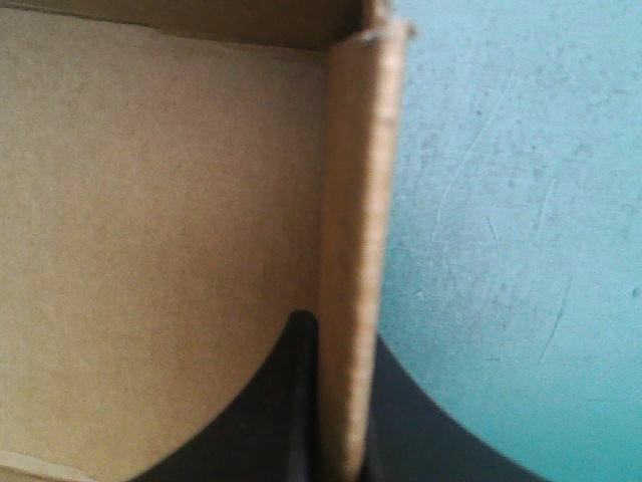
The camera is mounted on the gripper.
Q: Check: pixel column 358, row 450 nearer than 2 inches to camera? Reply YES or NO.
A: NO
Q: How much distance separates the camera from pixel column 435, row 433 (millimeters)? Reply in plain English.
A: In camera coordinates, pixel column 435, row 433 has a depth of 71 millimeters.
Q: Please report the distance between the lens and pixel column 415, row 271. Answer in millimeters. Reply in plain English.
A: Pixel column 415, row 271 lies at roughly 245 millimeters from the camera.
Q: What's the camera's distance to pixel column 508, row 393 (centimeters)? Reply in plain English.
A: From the lens, pixel column 508, row 393 is about 25 centimeters away.
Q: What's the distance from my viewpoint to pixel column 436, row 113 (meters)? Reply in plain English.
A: Seen from the camera, pixel column 436, row 113 lies at a depth of 0.24 meters.
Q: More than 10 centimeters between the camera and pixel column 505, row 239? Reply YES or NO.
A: YES
